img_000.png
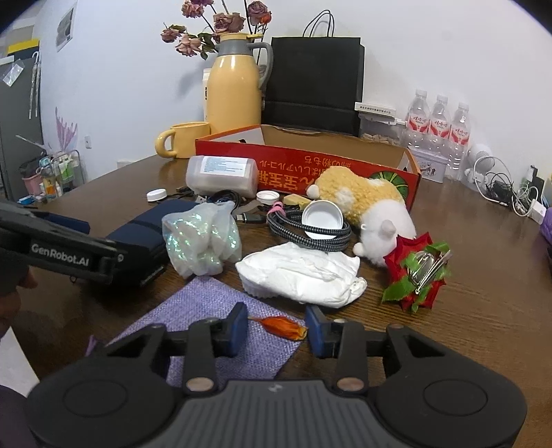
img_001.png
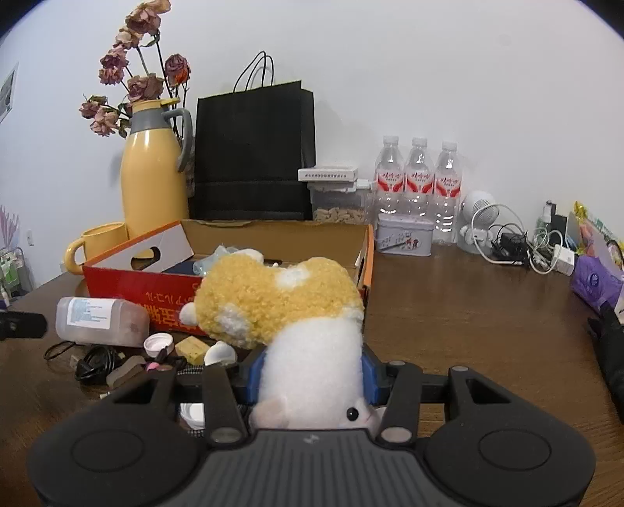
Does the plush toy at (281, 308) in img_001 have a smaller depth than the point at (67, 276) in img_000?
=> yes
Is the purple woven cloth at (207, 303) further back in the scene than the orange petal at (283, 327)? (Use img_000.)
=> yes
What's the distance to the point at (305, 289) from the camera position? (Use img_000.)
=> 16.1 cm
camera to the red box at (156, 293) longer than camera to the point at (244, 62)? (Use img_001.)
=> no
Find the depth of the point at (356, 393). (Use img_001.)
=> 10.2 cm
